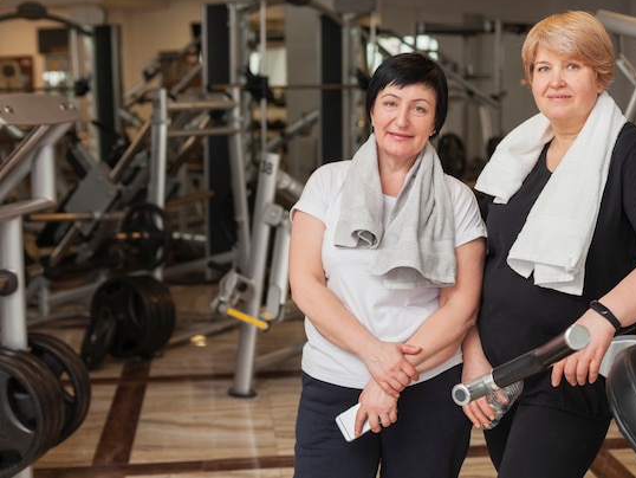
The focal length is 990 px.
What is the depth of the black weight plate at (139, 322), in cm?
452.7
